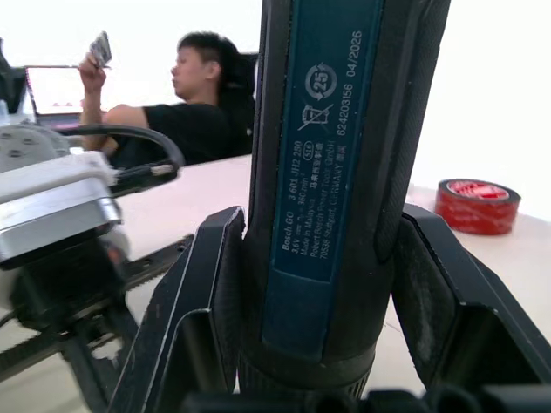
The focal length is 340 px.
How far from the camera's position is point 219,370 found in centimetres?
6.4

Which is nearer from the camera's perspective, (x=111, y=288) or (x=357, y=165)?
(x=357, y=165)

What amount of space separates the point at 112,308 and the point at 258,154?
0.362ft

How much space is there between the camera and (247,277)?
0.08 m

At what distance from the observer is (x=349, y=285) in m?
0.07

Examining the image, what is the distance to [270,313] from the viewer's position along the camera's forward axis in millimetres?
80

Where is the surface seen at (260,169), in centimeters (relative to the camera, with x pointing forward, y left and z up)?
(7.3, 0.3, 0.8)

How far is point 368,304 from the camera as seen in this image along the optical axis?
7.7 centimetres

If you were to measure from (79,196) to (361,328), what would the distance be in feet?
0.30

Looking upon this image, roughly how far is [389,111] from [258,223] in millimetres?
35

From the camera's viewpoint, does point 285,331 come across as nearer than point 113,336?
Yes

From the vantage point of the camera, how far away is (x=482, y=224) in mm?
500

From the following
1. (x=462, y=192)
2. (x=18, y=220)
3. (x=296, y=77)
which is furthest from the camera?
(x=462, y=192)

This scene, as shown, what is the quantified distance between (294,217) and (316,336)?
0.099ft

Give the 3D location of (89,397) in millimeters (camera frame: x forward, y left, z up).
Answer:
(128, 71, -73)

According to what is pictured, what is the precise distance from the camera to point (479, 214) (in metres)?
0.50

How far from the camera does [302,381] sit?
0.278 ft
